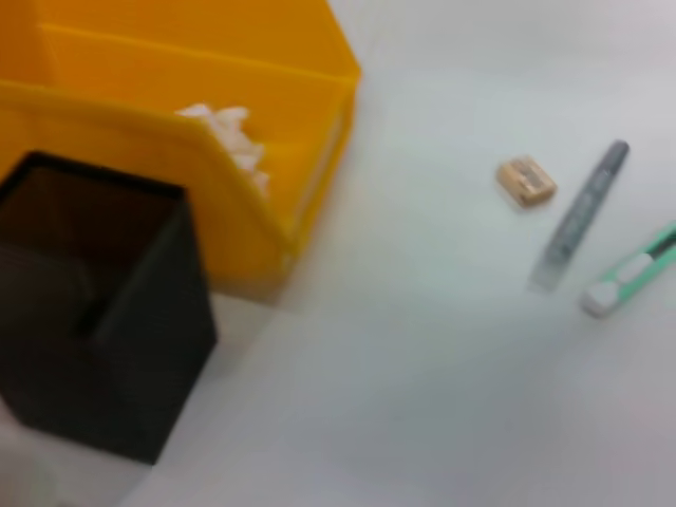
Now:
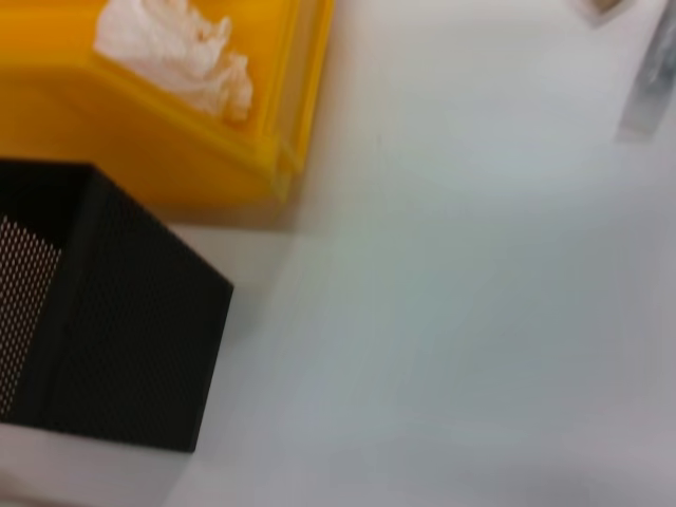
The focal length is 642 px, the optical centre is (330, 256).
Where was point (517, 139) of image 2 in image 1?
[457, 275]
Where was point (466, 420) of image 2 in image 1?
[394, 471]
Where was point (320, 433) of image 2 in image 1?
[272, 465]
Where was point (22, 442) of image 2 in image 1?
out of view
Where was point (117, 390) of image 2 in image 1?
[140, 367]
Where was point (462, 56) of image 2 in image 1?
[424, 212]
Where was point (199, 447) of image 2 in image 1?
[163, 462]
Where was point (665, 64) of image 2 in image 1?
[566, 246]
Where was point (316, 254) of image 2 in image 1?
[292, 326]
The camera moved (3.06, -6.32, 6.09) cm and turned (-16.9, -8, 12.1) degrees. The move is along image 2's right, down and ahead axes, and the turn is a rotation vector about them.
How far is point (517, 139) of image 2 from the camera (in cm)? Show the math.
Match in image 1: (457, 275)
Lens distortion: small
Without the rotation = (457, 275) rotated by (16.9, 8, -12.1) degrees = (541, 39)
Parallax in y = 39 - 139 = -100 px
Pixels from centre = 39 - 256 = -217 px
Depth = (focal length * move down - pixels from centre * move ahead) / parallax = (642 * (-6.32) - (-217) * 6.09) / (-100) = (-4057.44 - (-1321.53)) / (-100) = -2735.91 / (-100) = 27.4 cm
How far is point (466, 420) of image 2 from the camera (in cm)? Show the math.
Match in image 1: (394, 471)
Lens distortion: small
Without the rotation = (394, 471) rotated by (16.9, 8, -12.1) degrees = (504, 251)
Parallax in y = 251 - 420 = -169 px
Pixels from centre = 251 - 256 = -5 px
Depth = (focal length * move down - pixels from centre * move ahead) / parallax = (642 * (-6.32) - (-5) * 6.09) / (-169) = (-4057.44 - (-30.45)) / (-169) = -4026.99 / (-169) = 23.8 cm
